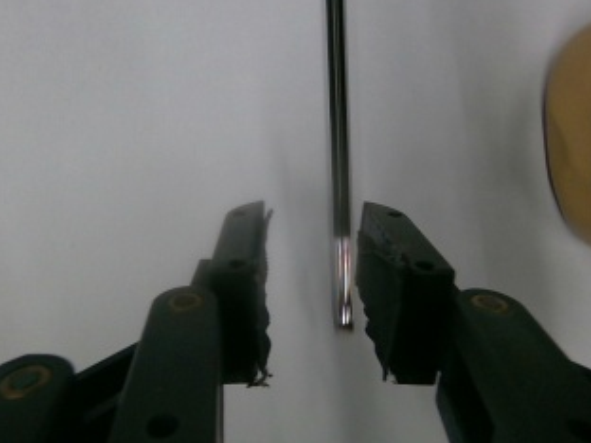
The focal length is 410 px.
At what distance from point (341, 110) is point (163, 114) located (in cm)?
6.2

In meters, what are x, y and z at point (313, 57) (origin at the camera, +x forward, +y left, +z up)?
(0.143, -0.006, 0.057)

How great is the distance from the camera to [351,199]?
149 millimetres

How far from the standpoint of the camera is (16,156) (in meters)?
0.138

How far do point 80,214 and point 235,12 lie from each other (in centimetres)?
8.9

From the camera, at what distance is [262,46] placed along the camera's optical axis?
5.56 inches

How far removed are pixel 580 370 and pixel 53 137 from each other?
6.16 inches

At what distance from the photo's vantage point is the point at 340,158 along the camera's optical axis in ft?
0.481

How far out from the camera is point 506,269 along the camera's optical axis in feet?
0.510

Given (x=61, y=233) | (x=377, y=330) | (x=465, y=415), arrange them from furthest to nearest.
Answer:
1. (x=61, y=233)
2. (x=377, y=330)
3. (x=465, y=415)

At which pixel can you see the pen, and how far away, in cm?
[336,135], 14.6 cm

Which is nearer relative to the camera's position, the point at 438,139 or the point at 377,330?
the point at 377,330

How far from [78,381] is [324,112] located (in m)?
0.113

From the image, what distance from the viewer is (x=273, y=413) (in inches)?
6.06

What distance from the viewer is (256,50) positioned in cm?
14.1

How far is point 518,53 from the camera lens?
0.486ft

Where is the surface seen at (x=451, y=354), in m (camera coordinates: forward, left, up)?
(0.073, -0.027, -0.023)

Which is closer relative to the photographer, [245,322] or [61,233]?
[245,322]
